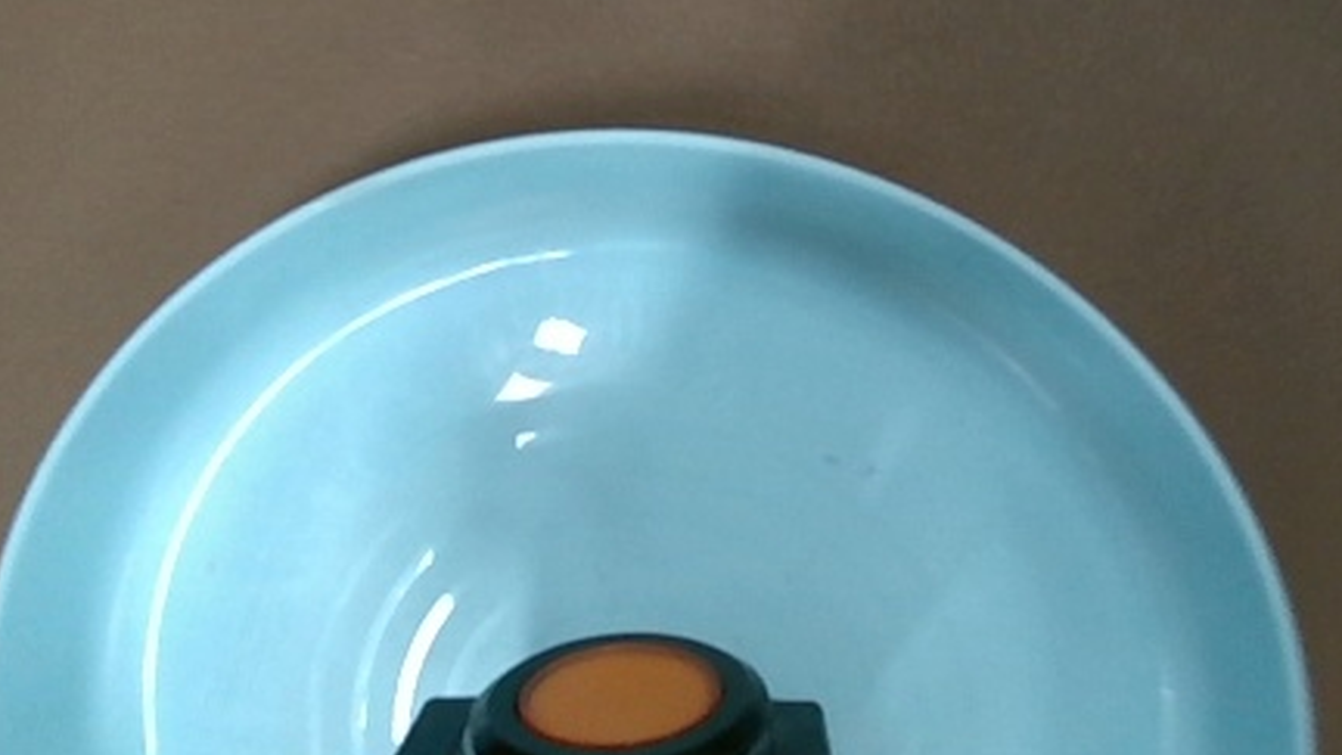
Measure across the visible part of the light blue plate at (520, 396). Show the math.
True span ~ 17.3 cm
Opposite edges: (32, 489), (1275, 577)
Apparent span = sqrt((1275 - 32)**2 + (577 - 489)**2) = 1246 px
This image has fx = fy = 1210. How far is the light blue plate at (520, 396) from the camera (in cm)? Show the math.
Distance = focal length * true span / apparent span = 1210 * 17.3 / 1246 = 16.8 cm
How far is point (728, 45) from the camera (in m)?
0.171
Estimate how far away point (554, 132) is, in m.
0.156
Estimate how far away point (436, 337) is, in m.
0.169
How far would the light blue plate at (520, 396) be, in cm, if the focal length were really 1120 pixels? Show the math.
Distance = focal length * true span / apparent span = 1120 * 17.3 / 1246 = 15.6 cm
